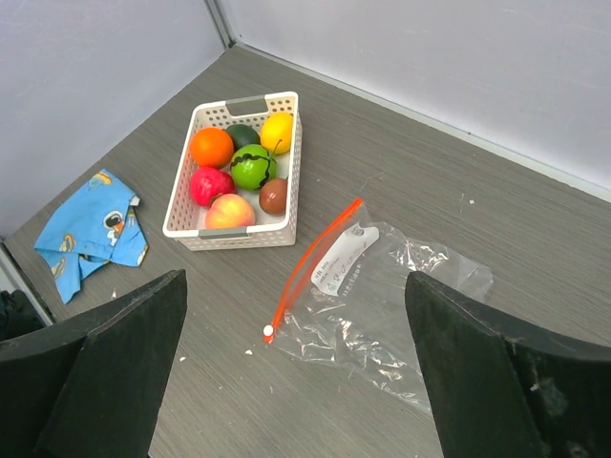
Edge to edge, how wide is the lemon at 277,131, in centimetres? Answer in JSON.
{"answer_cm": 5.8}

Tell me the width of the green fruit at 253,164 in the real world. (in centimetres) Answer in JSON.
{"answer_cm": 7.4}

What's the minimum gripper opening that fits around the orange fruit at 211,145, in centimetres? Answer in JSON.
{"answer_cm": 7.9}

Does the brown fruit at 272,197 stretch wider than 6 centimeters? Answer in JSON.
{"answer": false}

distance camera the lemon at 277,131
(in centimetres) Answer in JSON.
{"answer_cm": 68.5}

